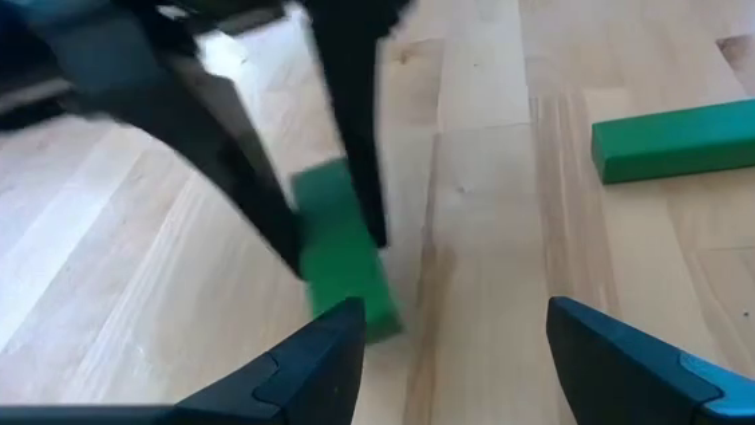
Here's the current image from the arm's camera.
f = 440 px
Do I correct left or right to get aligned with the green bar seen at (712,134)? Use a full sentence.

With the gripper as reference, the green bar seen at (712,134) sits to the right.

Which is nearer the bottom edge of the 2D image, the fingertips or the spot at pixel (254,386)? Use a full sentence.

The spot at pixel (254,386) is closer to the bottom edge than the fingertips.

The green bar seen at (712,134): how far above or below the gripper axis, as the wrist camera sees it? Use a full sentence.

In the end effector frame, the vertical misalignment between the approach axis and the green bar seen at (712,134) is 0.039 m up.

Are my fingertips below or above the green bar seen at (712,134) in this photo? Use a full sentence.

The fingertips appear below the green bar seen at (712,134) in the photo.

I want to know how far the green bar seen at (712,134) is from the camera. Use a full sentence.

Along the camera's viewing axis, the green bar seen at (712,134) is 0.163 m out.

